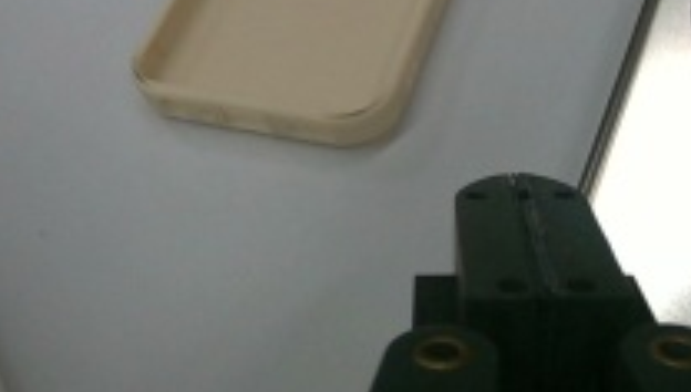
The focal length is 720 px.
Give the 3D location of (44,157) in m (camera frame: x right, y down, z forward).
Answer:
(-0.085, -0.011, 0.222)

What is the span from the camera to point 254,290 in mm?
182

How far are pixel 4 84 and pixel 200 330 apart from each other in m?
0.116

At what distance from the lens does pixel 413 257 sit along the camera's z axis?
0.175m

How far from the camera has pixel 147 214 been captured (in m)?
0.202

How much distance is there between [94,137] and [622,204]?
0.492 ft

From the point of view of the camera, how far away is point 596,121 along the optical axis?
0.590ft

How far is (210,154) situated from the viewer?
0.207 metres

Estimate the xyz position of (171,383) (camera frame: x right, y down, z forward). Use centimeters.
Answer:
(-4.0, 4.3, 17.5)

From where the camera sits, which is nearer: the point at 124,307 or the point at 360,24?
the point at 124,307

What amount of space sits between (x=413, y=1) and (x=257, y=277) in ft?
0.309

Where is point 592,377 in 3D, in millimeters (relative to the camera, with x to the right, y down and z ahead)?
(25, 18, 69)

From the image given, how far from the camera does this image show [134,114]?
0.222 meters

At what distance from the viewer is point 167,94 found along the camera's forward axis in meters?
0.211

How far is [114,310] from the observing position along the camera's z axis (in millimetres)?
190

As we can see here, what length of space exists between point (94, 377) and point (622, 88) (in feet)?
0.492

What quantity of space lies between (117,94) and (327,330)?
10.5 cm

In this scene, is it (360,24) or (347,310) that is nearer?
(347,310)

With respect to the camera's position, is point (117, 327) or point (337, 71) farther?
point (337, 71)

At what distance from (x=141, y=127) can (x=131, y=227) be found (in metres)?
0.033

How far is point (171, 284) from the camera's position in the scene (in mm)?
189
